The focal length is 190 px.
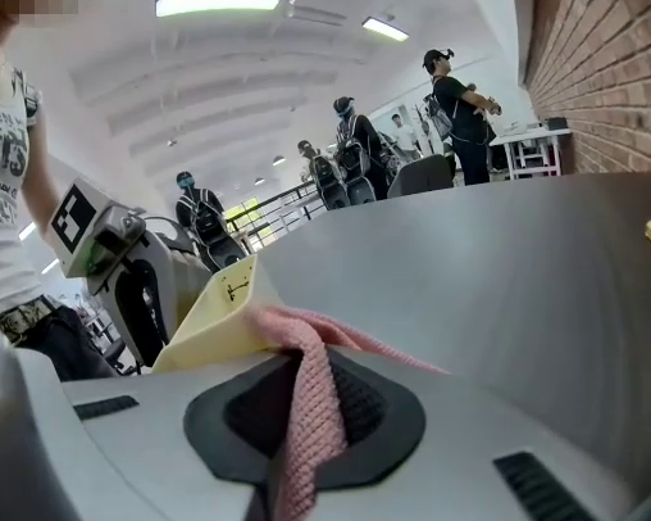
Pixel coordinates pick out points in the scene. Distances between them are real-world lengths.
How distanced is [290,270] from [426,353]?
342mm

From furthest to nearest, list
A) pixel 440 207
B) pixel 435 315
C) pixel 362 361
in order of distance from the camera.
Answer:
1. pixel 440 207
2. pixel 435 315
3. pixel 362 361

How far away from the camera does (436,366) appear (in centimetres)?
12.6

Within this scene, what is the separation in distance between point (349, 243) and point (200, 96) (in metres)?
4.332

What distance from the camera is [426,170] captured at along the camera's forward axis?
1020 mm

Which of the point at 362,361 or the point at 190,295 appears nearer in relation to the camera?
the point at 362,361

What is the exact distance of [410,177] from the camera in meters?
1.045

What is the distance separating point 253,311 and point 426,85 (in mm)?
5505

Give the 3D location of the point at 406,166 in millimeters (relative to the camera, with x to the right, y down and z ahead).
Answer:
(488, -547, 1017)

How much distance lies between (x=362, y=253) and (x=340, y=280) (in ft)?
0.281

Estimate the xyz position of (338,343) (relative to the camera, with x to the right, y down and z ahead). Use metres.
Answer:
(0.009, 0.051, 0.114)

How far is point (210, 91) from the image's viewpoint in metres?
2.477

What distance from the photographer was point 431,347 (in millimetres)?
143

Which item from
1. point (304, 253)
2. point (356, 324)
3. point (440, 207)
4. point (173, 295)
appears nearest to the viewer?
point (173, 295)

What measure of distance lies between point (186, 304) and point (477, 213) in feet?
1.470

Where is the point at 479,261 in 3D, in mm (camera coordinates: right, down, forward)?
(186, 4, 199)

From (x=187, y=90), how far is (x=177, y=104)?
1.125 feet

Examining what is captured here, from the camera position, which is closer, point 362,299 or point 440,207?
point 362,299

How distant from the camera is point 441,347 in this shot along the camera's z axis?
0.453 ft

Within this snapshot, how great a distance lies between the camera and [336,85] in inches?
154.10

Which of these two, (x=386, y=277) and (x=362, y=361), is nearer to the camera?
(x=362, y=361)

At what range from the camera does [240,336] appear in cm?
10.7

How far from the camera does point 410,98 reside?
11.606ft
